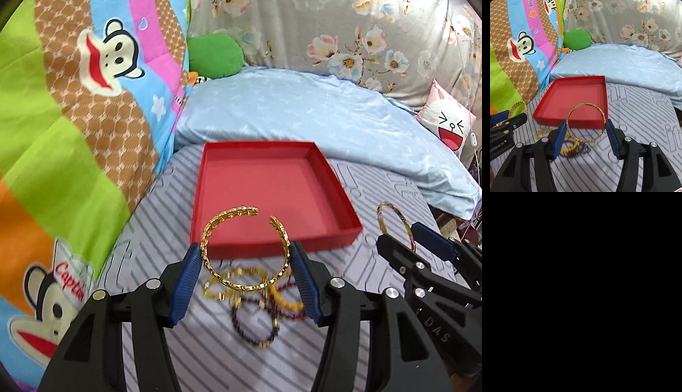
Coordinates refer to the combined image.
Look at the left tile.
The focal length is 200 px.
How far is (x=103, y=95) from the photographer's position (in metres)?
0.260

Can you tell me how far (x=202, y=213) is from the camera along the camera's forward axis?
12.75 inches

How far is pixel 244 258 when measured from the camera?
26.4cm

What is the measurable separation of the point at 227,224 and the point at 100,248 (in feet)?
0.715

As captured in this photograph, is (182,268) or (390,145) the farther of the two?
(390,145)

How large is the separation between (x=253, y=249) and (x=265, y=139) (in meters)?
0.293

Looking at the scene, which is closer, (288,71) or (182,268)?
(182,268)

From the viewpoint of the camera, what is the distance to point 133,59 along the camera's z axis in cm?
32.9

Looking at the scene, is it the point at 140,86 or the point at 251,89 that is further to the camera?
the point at 251,89

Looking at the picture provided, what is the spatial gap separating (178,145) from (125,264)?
343 mm

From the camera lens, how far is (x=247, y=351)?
180 mm

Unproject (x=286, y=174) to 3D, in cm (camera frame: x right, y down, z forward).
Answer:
(9.5, -4.3, 39.6)

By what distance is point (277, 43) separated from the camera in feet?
2.733

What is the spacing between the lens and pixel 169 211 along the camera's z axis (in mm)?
325

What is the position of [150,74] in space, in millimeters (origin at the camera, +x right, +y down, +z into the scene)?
(-223, -297, 374)

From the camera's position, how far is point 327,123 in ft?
1.694

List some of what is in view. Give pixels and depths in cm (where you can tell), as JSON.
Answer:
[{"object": "striped grey sheet", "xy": [148, 251], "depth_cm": 27.0}, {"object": "open gold cuff bracelet", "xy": [210, 228]}, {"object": "light blue quilt", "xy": [308, 114], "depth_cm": 54.9}, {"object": "empty red box", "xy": [273, 181], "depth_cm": 38.2}, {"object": "green cushion", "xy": [217, 56], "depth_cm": 79.6}, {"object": "cartoon monkey blanket", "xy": [68, 98]}]

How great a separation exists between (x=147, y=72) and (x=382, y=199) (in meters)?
0.616
